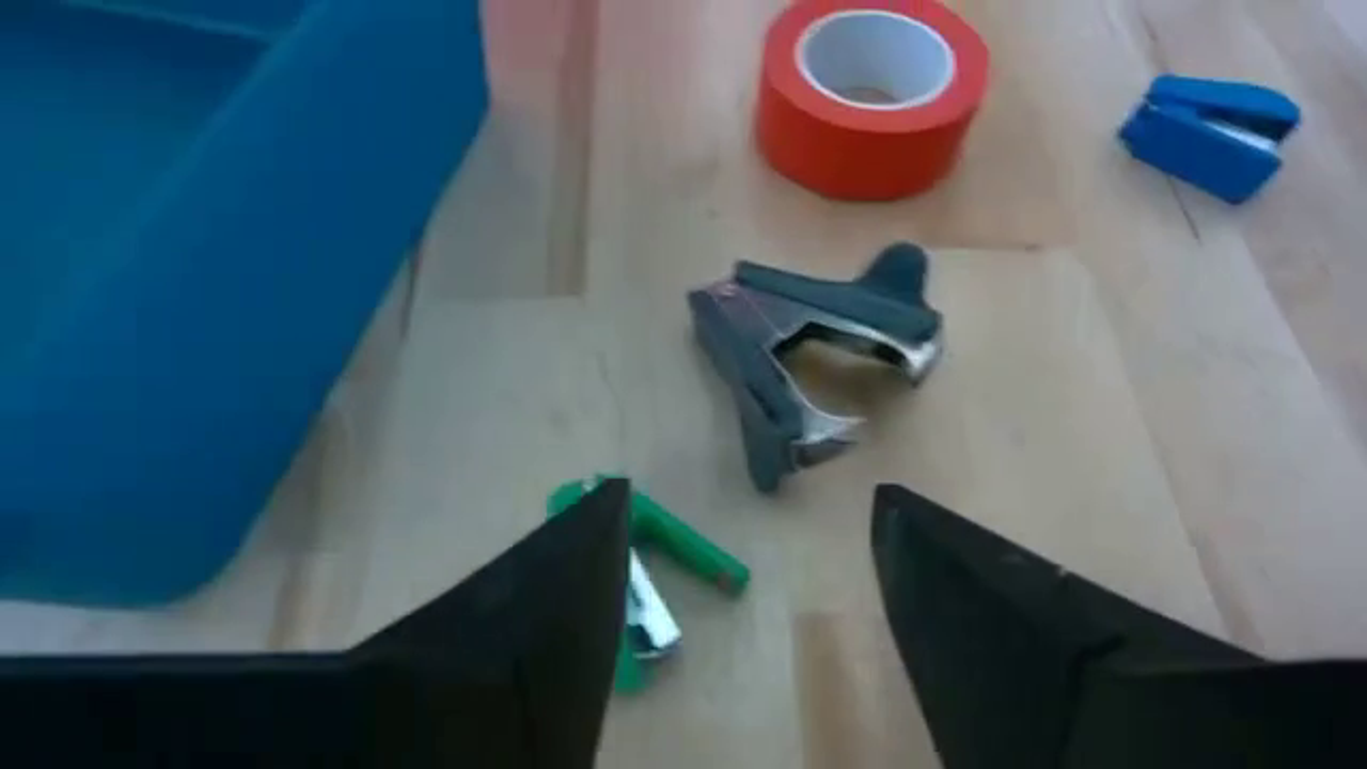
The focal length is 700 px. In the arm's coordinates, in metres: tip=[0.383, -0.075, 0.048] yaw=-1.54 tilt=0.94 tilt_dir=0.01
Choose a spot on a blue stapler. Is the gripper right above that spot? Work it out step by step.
Blue stapler: at (1214, 131)
Going straight down, the gripper lands at: (735, 585)
Gap right in the image ≈ 0.133 m
Gap up in the image ≈ 0.116 m
Image right, in the arm's axes = (cos(yaw), sin(yaw)) = (cos(-1.54), sin(-1.54)) = (0.031, -1.000)
Image up, in the arm's axes = (-sin(yaw), cos(yaw)) = (1.000, 0.031)
Move = gap right · image right + gap up · image up = 0.133 · (0.031, -1.000) + 0.116 · (1.000, 0.031) = (0.120, -0.129) m
Target = tip + move = (0.383, -0.075) + (0.120, -0.129) = (0.503, -0.204) m
Length of the move = √(0.120² + (-0.129)²) = 0.176 m
Lined up (within 0.02 m)? 0.176 ≥ 0.02, so no
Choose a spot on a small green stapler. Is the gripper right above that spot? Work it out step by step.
Small green stapler: at (682, 558)
Going straight down, the gripper lands at: (735, 585)
Gap right in the image ≈ -0.011 m
Gap up in the image ≈ 0.005 m
Image right, in the arm's axes = (cos(yaw), sin(yaw)) = (cos(-1.54), sin(-1.54)) = (0.031, -1.000)
Image up, in the arm's axes = (-sin(yaw), cos(yaw)) = (1.000, 0.031)
Move = gap right · image right + gap up · image up = -0.011 · (0.031, -1.000) + 0.005 · (1.000, 0.031) = (0.005, 0.011) m
Target = tip + move = (0.383, -0.075) + (0.005, 0.011) = (0.388, -0.064) m
Length of the move = √(0.005² + 0.011²) = 0.012 m
Lined up (within 0.02 m)? 0.012 < 0.02, so yes
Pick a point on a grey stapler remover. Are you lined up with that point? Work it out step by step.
Grey stapler remover: at (750, 359)
Going straight down, the gripper lands at: (735, 585)
Gap right in the image ≈ 0.003 m
Gap up in the image ≈ 0.042 m
Image right, in the arm's axes = (cos(yaw), sin(yaw)) = (cos(-1.54), sin(-1.54)) = (0.031, -1.000)
Image up, in the arm's axes = (-sin(yaw), cos(yaw)) = (1.000, 0.031)
Move = gap right · image right + gap up · image up = 0.003 · (0.031, -1.000) + 0.042 · (1.000, 0.031) = (0.042, -0.002) m
Target = tip + move = (0.383, -0.075) + (0.042, -0.002) = (0.425, -0.077) m
Length of the move = √(0.042² + (-0.002)²) = 0.042 m
Lined up (within 0.02 m)? 0.042 ≥ 0.02, so no
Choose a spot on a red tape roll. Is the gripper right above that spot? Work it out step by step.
Red tape roll: at (872, 73)
Going straight down, the gripper lands at: (735, 585)
Gap right in the image ≈ 0.043 m
Gap up in the image ≈ 0.143 m
Image right, in the arm's axes = (cos(yaw), sin(yaw)) = (cos(-1.54), sin(-1.54)) = (0.031, -1.000)
Image up, in the arm's axes = (-sin(yaw), cos(yaw)) = (1.000, 0.031)
Move = gap right · image right + gap up · image up = 0.043 · (0.031, -1.000) + 0.143 · (1.000, 0.031) = (0.144, -0.039) m
Target = tip + move = (0.383, -0.075) + (0.144, -0.039) = (0.527, -0.114) m
Length of the move = √(0.144² + (-0.039)²) = 0.149 m
Lined up (within 0.02 m)? 0.149 ≥ 0.02, so no
